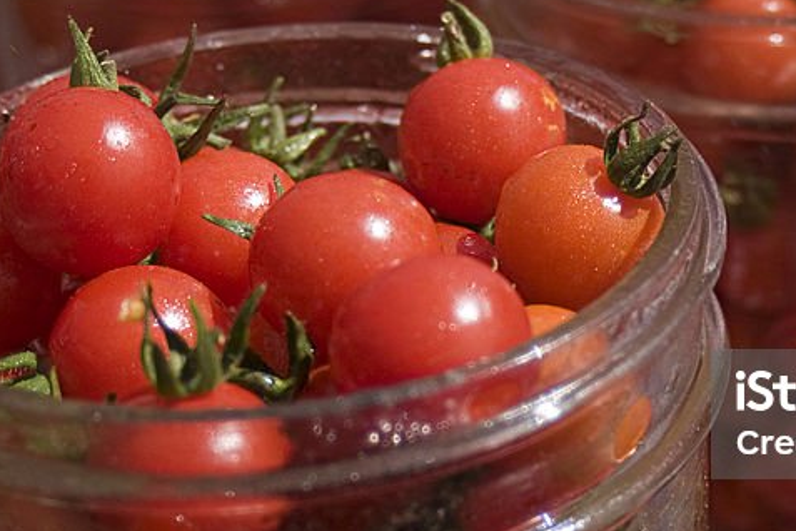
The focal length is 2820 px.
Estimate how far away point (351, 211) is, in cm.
28.4
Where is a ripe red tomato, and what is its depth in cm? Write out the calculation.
Position in the image: (423, 321)
Edges: (329, 349), (519, 294)
Size in the image = sqrt((519 - 329)**2 + (349 - 294)**2) = 198 px
True size ~ 1.9 cm
Distance = focal length * true size / size in the image = 2820 * 1.9 / 198 = 27.1 cm
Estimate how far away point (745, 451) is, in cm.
35.4
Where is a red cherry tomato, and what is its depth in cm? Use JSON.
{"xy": [194, 456], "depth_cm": 26.3}
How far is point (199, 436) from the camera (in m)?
0.263
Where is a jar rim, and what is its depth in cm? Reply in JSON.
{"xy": [27, 468], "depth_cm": 27.1}
